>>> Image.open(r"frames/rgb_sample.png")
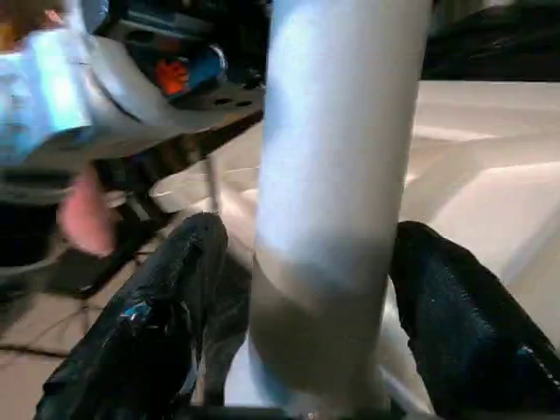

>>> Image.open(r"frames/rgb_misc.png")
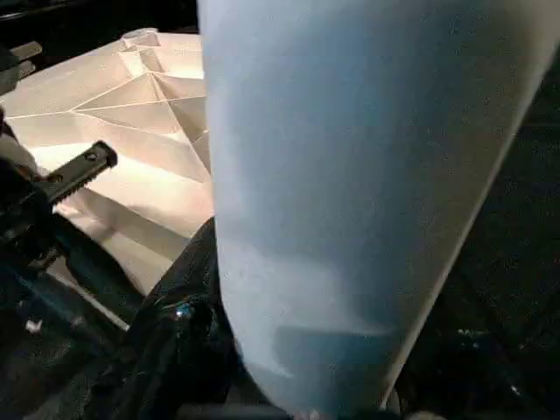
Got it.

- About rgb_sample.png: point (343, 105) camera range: 0.075 metres.
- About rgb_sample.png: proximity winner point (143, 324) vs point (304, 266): Point (143, 324).
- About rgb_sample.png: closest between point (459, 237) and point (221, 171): Point (459, 237).
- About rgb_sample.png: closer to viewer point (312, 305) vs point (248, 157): Point (312, 305).
